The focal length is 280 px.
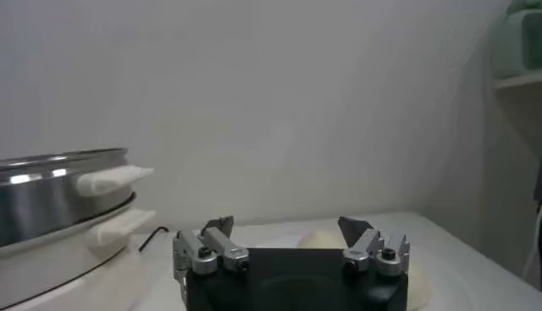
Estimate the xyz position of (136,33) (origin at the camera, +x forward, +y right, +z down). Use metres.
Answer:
(0.580, -0.286, -0.261)

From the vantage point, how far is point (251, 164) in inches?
25.13

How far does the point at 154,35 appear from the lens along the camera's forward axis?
58.2 centimetres

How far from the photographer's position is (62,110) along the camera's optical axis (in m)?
0.627

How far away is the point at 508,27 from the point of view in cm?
57.1

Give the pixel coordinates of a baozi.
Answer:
[325,241]

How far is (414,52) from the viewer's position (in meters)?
0.594

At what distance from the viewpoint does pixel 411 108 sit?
62.0 cm

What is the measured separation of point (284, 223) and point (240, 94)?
0.303 m

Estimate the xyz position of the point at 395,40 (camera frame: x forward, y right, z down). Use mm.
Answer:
(588, 255, -250)

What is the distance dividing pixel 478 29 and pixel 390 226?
0.456 meters

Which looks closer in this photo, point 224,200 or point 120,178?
point 120,178

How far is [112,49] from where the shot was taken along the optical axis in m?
0.586

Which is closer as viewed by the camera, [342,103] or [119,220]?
[119,220]

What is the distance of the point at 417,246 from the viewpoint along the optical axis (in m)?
0.485

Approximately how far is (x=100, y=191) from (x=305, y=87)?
445mm

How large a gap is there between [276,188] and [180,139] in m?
0.243

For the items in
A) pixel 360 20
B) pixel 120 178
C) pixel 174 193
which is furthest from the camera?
pixel 174 193
